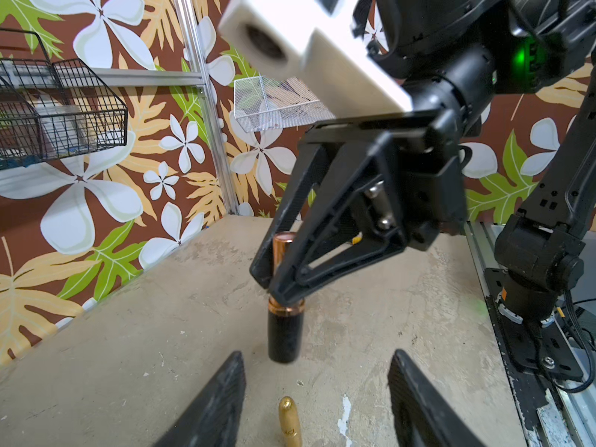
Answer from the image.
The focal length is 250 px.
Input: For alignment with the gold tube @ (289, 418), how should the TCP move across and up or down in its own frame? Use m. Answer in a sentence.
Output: The in-plane displacement from the gripper axis to the gold tube @ (289, 418) amounts to 0.030 m to the left and 0.183 m down.
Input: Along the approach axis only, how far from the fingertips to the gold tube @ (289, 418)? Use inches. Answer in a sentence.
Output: Projected onto the approach axis, the distance from the fingertips to the gold tube @ (289, 418) comes to 3.0 in.
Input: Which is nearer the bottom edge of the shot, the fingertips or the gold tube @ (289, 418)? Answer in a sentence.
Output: The gold tube @ (289, 418) is closer to the bottom edge than the fingertips.
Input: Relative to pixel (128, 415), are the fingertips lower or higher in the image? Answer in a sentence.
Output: In the image, the fingertips appear higher than pixel (128, 415).
